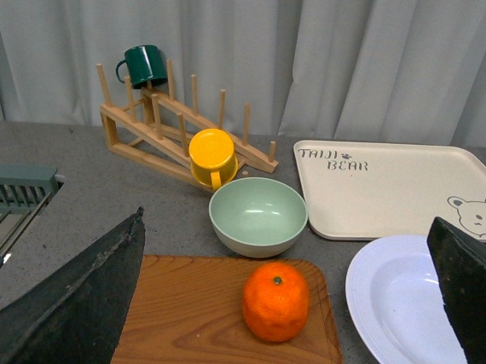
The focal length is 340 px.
How far is the plate at x=397, y=304 displaced sideways from the gripper fingers? Answer in centimeters. Right: 16.8 centimeters.
If we only count the gripper's forward direction, how far is the plate at x=397, y=304 from the fingertips? Answer in centimeters. 19.3 centimeters.
Determine the vertical component, in the gripper camera image, of the orange at x=275, y=301's offset from the gripper's pointing line. Answer in centimeters. Down: 21.2 centimeters.
how far ahead along the gripper direction is the orange at x=275, y=301
Answer in centimeters. 14.0 centimeters.
